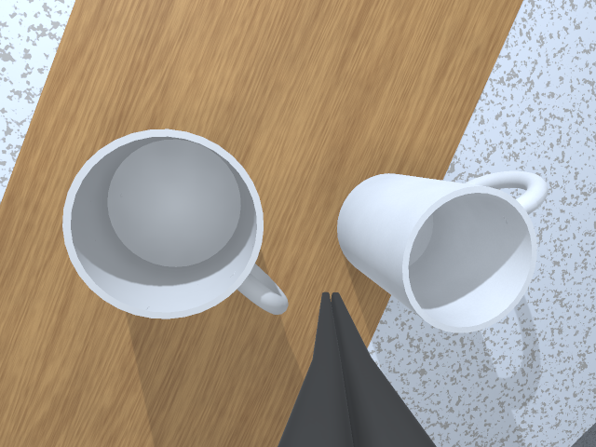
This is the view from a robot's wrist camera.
Which of the spot at (595, 211) and the spot at (317, 51) is at the greater distance from the camera? -> the spot at (595, 211)
I'd like the distance from the camera to the mug @ (167, 226). Roughly is fine. Spell it out. -> ten inches
Quick one: depth of the spot at (23, 256)? Roughly is fine. Spell it out. -> ten inches
distance from camera to the spot at (16, 290)? Roughly is fine. Spell it out. -> ten inches
Do you think the spot at (282, 44) or the spot at (455, 423) is closer to the camera? -> the spot at (282, 44)
please estimate depth for the spot at (20, 339)
Roughly is fine. Spell it out. -> ten inches
